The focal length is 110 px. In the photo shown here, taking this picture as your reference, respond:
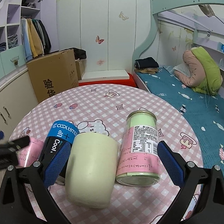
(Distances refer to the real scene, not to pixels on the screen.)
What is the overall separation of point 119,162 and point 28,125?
308 millimetres

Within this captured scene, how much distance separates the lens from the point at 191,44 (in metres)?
1.257

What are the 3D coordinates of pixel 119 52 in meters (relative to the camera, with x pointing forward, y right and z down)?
(1.430, 0.115, -0.880)

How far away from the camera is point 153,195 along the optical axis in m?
0.134

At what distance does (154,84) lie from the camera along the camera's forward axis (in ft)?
3.595

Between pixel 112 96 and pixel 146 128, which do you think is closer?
pixel 146 128

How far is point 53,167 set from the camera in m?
0.072

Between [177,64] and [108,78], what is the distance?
4.230 feet

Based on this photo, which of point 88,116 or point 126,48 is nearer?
point 88,116

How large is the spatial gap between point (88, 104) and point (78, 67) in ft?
3.479

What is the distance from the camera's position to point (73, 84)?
107.2 cm

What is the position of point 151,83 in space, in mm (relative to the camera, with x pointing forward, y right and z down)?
(1121, 441, -322)

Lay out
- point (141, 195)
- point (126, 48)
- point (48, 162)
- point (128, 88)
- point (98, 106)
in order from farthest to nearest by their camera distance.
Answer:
point (126, 48) > point (128, 88) > point (98, 106) > point (141, 195) > point (48, 162)

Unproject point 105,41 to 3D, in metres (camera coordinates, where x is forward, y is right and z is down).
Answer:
(1.312, -0.100, -0.999)

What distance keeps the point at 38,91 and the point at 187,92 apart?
64.55 inches

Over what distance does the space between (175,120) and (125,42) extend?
1.479 m

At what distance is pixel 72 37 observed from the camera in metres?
1.201

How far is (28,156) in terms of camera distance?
0.142 metres

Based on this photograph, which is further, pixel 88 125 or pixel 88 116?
pixel 88 116

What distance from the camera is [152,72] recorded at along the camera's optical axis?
135.4 centimetres

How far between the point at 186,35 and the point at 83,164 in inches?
85.36

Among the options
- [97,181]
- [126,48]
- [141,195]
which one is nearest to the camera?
[97,181]

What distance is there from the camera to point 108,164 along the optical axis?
13.3 centimetres
